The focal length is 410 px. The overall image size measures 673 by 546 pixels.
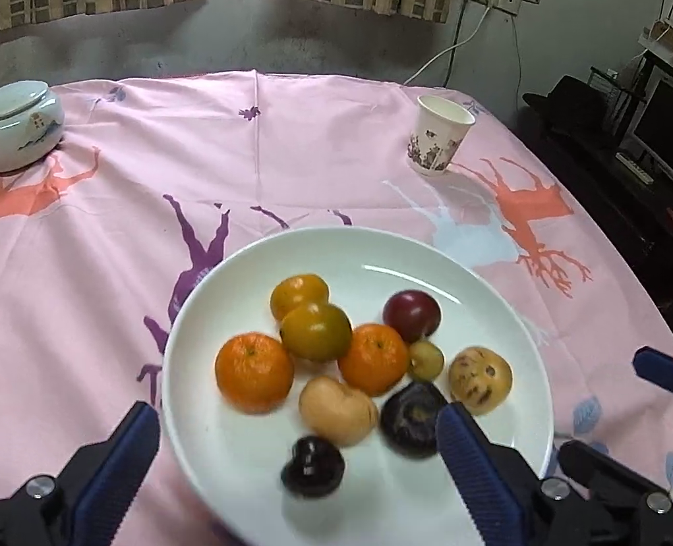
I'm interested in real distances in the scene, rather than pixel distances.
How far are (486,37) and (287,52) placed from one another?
0.625 m

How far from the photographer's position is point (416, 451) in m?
0.221

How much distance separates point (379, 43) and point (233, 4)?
421 mm

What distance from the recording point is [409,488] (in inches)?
8.57

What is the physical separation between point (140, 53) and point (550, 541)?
119.5 cm

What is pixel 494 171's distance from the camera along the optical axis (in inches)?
19.93

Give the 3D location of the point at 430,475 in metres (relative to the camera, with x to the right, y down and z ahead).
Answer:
(0.061, 0.124, 0.225)

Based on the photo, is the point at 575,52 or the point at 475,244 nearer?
the point at 475,244

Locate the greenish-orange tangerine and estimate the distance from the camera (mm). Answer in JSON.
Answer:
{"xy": [315, 332], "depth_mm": 228}

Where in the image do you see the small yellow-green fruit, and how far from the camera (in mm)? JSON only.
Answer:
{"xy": [426, 360], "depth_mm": 258}

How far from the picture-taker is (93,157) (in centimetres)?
39.4

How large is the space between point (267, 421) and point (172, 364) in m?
0.067

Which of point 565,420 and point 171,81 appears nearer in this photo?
point 565,420

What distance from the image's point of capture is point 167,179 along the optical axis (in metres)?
0.383

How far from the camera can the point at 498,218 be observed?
429mm

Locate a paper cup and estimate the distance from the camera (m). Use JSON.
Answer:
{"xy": [439, 145], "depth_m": 0.448}

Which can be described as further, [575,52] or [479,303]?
[575,52]

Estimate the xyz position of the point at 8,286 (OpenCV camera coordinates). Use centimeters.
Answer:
(-27.2, 0.8, 25.8)

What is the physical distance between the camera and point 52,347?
0.767 feet

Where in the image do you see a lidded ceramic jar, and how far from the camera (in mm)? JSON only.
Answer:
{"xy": [17, 125], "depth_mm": 336}

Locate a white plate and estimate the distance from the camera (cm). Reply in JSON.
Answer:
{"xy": [495, 300], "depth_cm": 30.5}

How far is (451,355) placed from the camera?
290 mm
